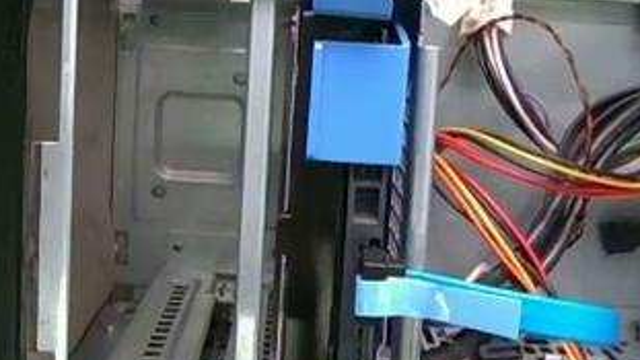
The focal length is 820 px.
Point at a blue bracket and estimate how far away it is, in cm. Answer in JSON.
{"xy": [459, 303], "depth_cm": 16.8}
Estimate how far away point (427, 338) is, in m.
0.280
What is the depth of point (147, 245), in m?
0.332
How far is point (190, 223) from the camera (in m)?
0.332
